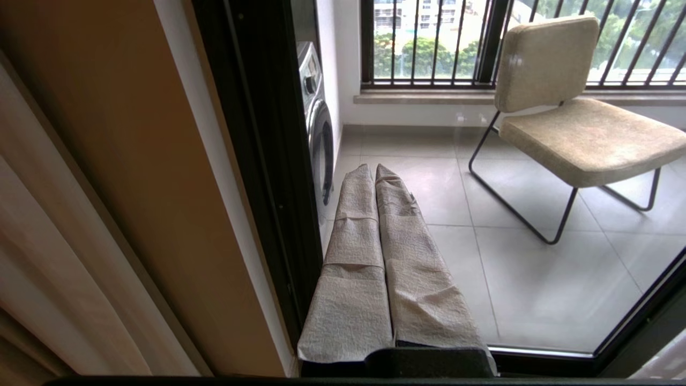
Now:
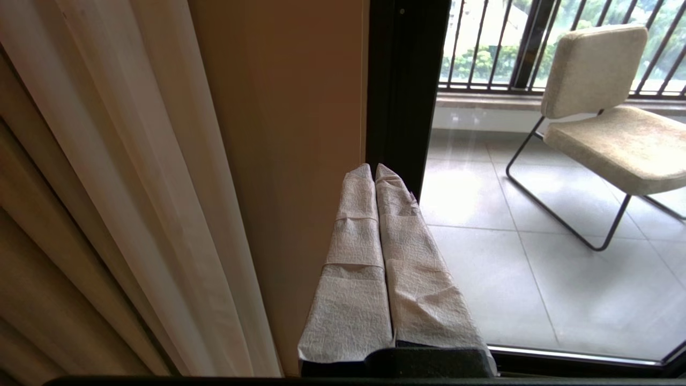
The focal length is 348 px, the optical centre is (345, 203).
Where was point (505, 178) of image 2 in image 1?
[467, 173]
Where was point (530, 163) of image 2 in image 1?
[494, 158]
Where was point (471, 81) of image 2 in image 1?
[434, 77]
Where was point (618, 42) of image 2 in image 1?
[568, 33]
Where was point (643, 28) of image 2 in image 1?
[594, 18]
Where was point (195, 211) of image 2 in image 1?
[35, 217]
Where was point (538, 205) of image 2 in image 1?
[497, 200]
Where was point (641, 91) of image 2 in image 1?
[605, 82]
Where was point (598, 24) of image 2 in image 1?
[556, 12]
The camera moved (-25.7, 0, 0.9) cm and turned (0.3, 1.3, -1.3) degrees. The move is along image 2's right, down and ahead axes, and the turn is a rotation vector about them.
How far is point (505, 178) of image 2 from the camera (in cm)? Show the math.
Match in image 1: (467, 173)
Lens distortion: small
Corrected for the turn = (467, 173) rotated by (-0.3, -1.3, 1.3) degrees = (459, 178)
Shift in x = 459 − 505 = -46 px
Pixels from centre = 459 − 345 = 114 px
Depth = (focal length × move right − pixels from centre × move ahead) ÷ shift = (348 × (-25.7) − 114 × 0.9) ÷ (-46) = (-8943.6 − 102.6) ÷ (-46) = -9046.2 ÷ (-46) = 196.7 cm
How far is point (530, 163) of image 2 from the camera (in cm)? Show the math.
Match in image 1: (494, 158)
Lens distortion: small
Corrected for the turn = (494, 158) rotated by (-0.3, -1.3, 1.3) degrees = (486, 164)
Shift in x = 486 − 530 = -44 px
Pixels from centre = 486 − 345 = 141 px
Depth = (focal length × move right − pixels from centre × move ahead) ÷ shift = (348 × (-25.7) − 141 × 0.9) ÷ (-44) = (-8943.6 − 126.9) ÷ (-44) = -9070.5 ÷ (-44) = 206.1 cm
